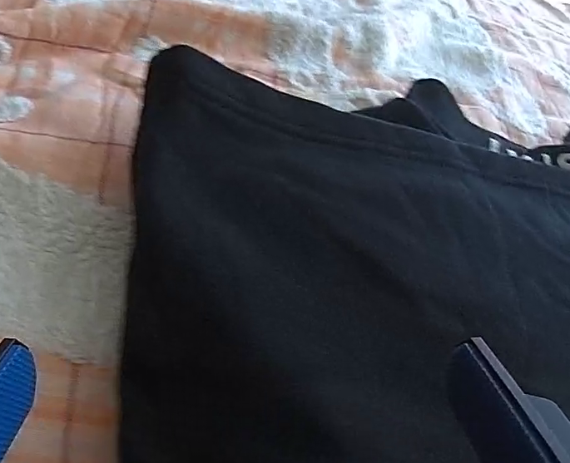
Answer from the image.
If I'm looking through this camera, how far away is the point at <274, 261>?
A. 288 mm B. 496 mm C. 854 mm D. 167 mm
D
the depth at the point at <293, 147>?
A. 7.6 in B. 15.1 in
A
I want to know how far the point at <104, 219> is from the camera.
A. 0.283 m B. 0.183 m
B
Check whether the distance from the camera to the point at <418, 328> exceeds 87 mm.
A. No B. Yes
B
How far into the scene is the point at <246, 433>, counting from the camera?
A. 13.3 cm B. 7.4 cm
A
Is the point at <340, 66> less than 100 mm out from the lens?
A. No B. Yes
A
